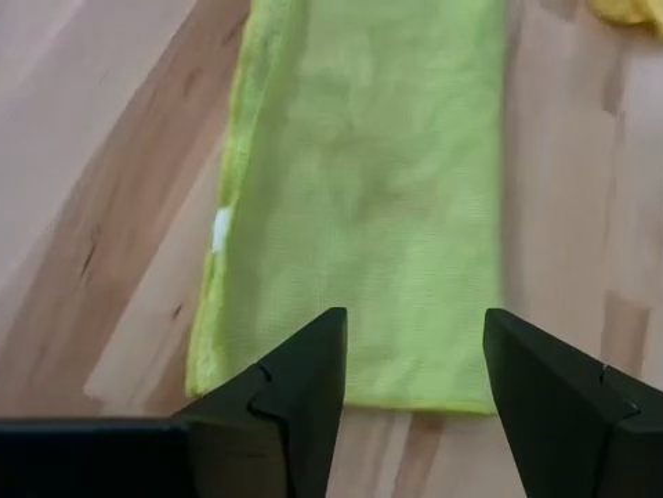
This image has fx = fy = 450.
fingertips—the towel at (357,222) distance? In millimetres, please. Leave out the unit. 128
